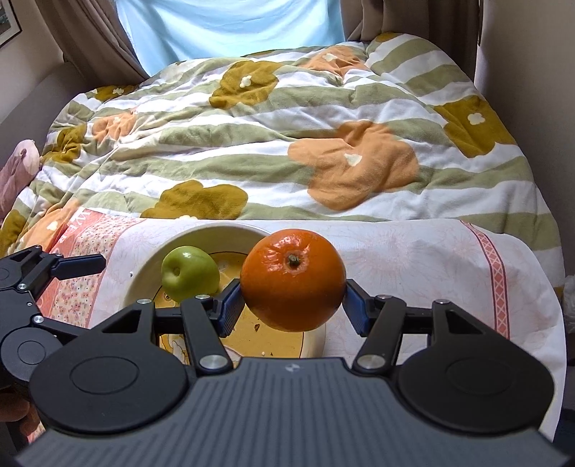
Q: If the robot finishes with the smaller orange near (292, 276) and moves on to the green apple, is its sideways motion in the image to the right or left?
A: Left
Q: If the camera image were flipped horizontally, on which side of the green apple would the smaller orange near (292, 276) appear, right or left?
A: Left
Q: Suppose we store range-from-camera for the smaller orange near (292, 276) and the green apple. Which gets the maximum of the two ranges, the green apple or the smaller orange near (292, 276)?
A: The green apple
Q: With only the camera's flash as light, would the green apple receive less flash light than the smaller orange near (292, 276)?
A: Yes
